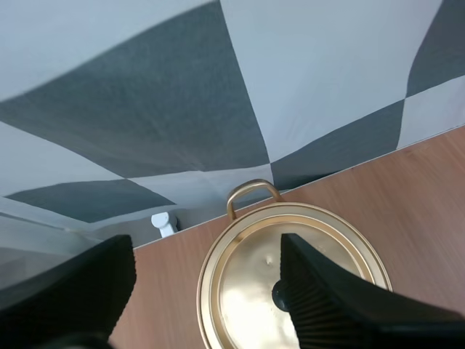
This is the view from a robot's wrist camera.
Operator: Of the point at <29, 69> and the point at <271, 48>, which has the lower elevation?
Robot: point at <271, 48>
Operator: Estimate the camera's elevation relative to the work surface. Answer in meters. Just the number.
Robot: 0.350
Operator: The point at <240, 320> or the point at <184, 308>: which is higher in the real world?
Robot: point at <240, 320>
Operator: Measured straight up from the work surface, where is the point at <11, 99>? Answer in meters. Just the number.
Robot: 0.235
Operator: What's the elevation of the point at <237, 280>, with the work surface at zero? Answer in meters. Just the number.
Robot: 0.067
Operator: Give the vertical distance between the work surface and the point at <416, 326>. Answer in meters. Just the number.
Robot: 0.286
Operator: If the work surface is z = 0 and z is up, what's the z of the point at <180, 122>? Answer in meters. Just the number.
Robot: 0.158
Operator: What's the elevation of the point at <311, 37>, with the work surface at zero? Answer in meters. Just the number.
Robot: 0.186
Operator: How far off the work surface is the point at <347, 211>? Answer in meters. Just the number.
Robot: 0.000
